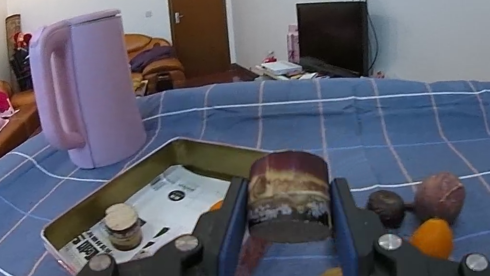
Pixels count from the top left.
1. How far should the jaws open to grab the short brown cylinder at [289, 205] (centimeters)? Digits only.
3.0
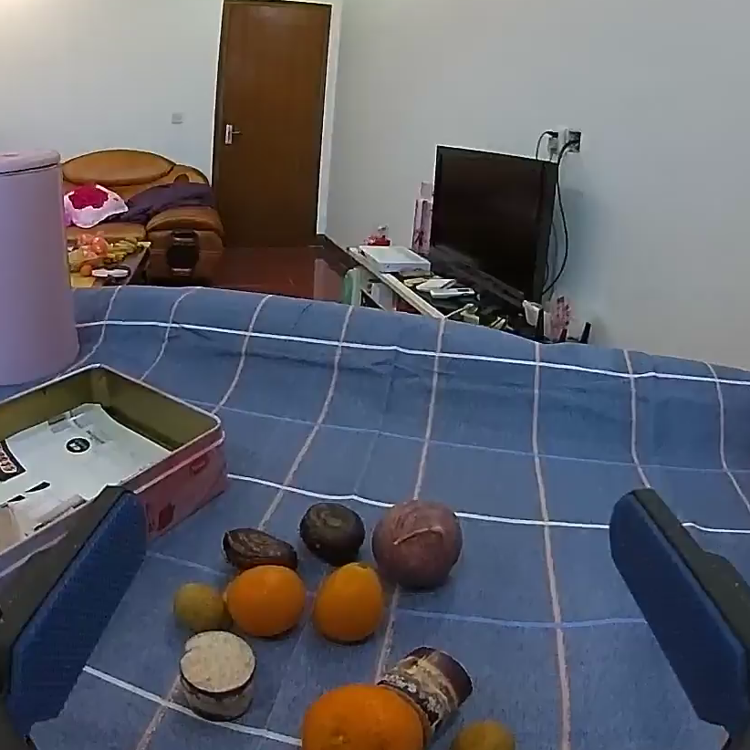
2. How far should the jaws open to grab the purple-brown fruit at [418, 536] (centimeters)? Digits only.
4.8
